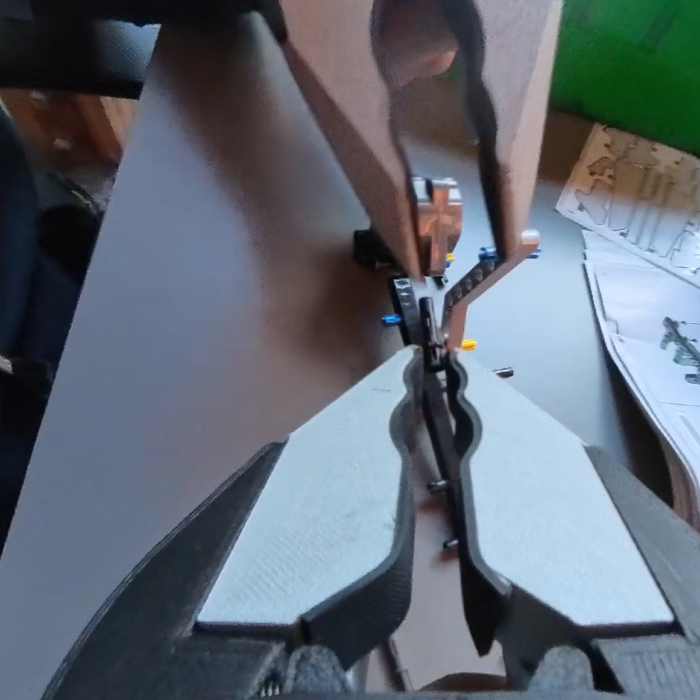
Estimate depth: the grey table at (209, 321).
around 22.6 centimetres
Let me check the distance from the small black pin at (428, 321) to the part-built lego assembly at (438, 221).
around 6.3 centimetres
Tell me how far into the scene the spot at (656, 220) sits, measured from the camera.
around 28.7 centimetres
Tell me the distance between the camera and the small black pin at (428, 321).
around 19.0 centimetres
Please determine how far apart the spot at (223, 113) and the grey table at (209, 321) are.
around 12.4 centimetres
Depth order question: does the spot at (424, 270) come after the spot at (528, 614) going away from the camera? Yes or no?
yes
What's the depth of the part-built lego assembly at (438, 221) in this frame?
around 13.2 centimetres
